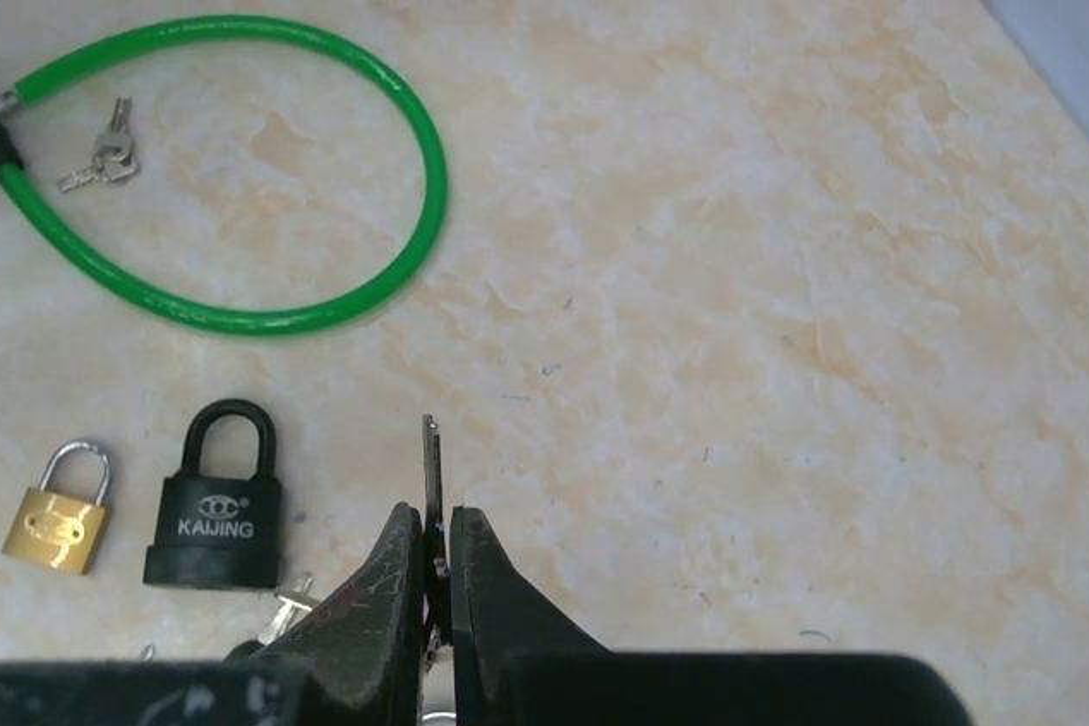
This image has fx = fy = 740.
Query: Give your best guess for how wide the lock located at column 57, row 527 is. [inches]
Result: 1.4 in.
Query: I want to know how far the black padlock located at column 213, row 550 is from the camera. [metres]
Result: 0.316 m.
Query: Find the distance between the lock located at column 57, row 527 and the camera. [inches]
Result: 12.8 in.
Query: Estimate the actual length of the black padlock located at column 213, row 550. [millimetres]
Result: 87 mm.
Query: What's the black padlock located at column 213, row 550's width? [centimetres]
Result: 5.1 cm.
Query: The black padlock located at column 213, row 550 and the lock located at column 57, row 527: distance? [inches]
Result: 2.9 in.
